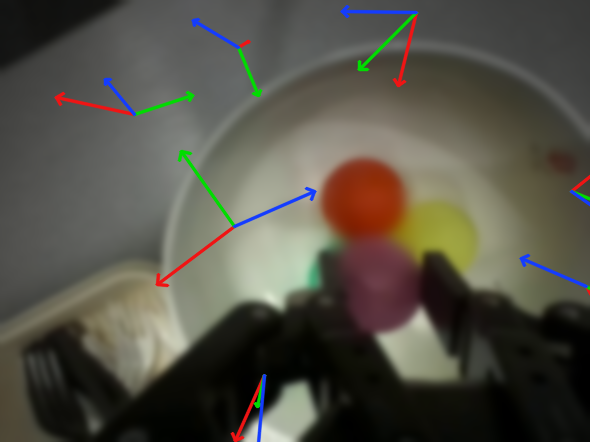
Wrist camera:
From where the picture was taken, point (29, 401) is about 263 mm away.
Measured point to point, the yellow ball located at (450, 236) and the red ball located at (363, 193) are 47 mm apart.
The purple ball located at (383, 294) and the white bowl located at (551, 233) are 86 mm apart.
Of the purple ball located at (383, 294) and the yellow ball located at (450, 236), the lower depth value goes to the purple ball.
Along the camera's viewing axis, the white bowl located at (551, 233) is 198 mm out.
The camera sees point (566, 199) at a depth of 183 mm.
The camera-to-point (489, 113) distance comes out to 181 mm.
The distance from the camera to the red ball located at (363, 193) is 215 mm.
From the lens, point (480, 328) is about 110 mm away.
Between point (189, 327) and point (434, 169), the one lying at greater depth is point (434, 169).
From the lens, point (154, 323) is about 258 mm away.
